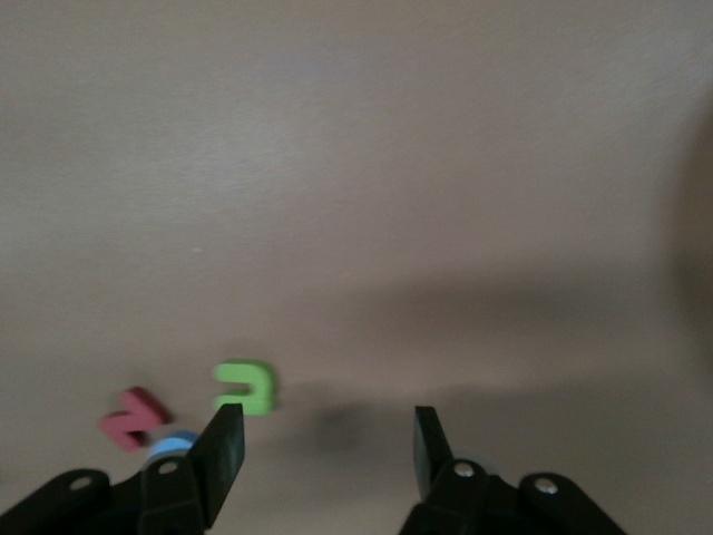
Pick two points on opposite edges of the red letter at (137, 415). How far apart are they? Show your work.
True size: about 2.7 cm
Opposite edges: (113, 440), (155, 398)
Apparent size = sqrt((155 - 113)^2 + (440 - 398)^2) = 59 px
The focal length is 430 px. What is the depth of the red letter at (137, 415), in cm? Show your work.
Distance from the camera = focal length * true size / apparent size = 430 * 2.7 / 59 = 19.7 cm
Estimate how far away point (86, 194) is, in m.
0.194
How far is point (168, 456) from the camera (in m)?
0.192
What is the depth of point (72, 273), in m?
0.198
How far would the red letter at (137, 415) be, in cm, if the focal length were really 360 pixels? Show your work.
Distance from the camera = focal length * true size / apparent size = 360 * 2.7 / 59 = 16.5 cm
